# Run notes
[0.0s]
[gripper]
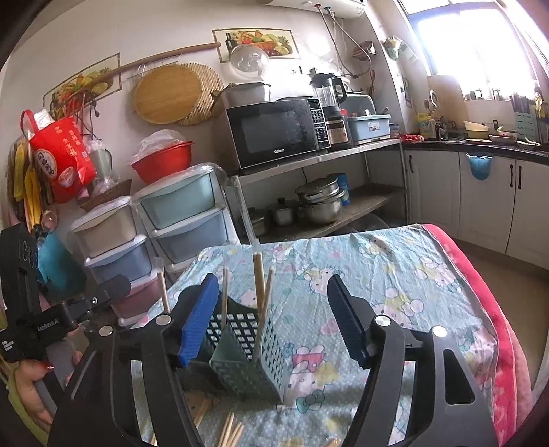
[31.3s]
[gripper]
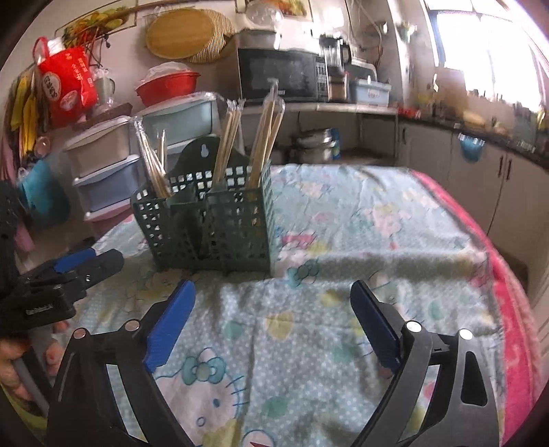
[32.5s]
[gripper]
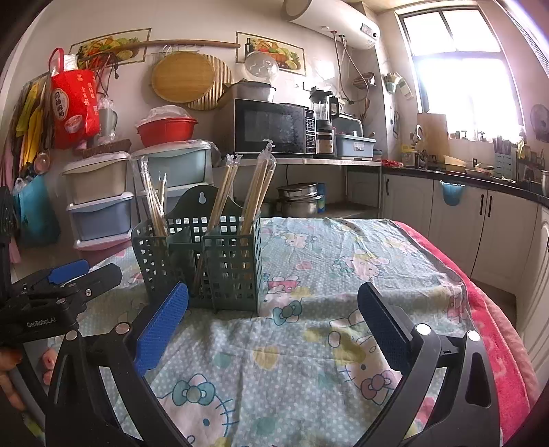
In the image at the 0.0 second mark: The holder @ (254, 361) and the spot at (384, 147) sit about 1.572 m from each other.
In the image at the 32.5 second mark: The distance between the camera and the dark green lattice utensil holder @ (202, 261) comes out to 0.242 m.
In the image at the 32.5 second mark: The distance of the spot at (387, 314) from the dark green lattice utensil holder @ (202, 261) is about 0.214 m.
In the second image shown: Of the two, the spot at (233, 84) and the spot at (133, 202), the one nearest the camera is the spot at (133, 202).
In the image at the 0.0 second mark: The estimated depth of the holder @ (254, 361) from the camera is 0.177 m.
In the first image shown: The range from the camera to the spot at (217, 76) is 0.936 m.
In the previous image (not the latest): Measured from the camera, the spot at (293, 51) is 0.720 m away.
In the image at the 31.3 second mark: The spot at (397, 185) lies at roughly 0.446 m from the camera.
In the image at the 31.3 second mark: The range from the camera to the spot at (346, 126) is 1.442 m.
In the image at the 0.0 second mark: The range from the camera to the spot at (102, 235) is 0.640 m.
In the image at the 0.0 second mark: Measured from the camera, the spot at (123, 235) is 0.690 m away.
